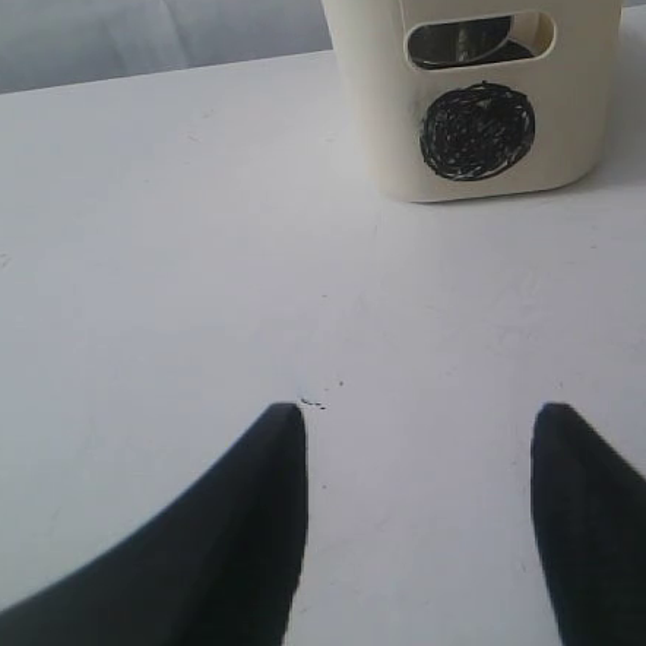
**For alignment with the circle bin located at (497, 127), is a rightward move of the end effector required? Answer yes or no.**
Yes

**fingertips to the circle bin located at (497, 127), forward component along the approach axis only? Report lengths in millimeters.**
287mm from the fingertips.

